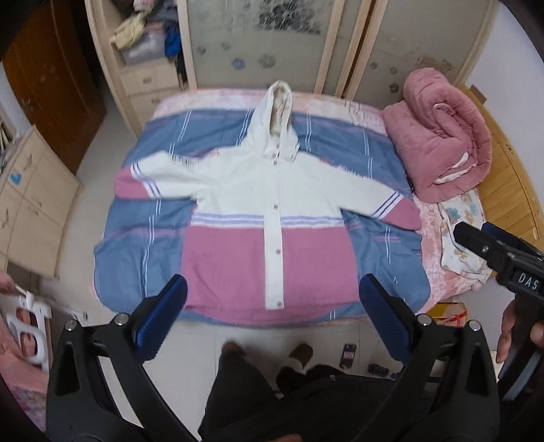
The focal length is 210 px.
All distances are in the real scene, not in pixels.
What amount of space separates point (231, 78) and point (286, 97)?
509 mm

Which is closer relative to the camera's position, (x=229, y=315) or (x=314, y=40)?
(x=229, y=315)

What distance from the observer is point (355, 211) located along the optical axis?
732 mm

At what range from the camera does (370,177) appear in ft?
2.769

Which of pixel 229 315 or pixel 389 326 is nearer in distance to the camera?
pixel 389 326

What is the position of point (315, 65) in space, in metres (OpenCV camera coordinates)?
(0.246, -0.861, 0.949)

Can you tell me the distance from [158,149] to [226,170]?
0.375 meters

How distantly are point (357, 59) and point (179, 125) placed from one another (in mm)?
1071

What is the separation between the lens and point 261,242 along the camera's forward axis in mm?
657

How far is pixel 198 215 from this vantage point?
2.178 ft

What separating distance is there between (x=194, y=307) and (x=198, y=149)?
0.619 meters

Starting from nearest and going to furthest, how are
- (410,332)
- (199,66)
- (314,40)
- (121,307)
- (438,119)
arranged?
1. (410,332)
2. (121,307)
3. (438,119)
4. (314,40)
5. (199,66)

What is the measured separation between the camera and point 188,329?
3.052 ft

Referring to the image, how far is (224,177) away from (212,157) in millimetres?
107

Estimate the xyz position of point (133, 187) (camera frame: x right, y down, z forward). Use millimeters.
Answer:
(-547, -113, 687)

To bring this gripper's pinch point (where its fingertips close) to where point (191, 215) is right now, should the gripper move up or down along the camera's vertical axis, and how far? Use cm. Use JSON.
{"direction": "up", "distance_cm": 3.6}

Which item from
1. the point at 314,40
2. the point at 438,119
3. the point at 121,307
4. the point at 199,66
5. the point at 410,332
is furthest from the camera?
the point at 199,66

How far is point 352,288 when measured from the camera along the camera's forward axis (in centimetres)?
60.5

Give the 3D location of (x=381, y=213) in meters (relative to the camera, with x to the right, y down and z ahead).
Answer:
(0.422, -0.012, 0.732)

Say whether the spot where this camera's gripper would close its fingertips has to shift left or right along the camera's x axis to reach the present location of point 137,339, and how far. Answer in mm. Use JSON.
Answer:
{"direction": "left", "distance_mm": 57}

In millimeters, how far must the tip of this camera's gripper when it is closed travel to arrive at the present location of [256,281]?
501

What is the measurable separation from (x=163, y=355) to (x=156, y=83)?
5.455 ft

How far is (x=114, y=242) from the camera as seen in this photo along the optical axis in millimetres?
605

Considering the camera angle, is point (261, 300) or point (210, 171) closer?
point (261, 300)

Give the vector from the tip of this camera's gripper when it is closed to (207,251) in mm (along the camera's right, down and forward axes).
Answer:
(-197, 73, 486)

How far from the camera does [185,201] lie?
69.3 centimetres

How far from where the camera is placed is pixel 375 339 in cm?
96.8
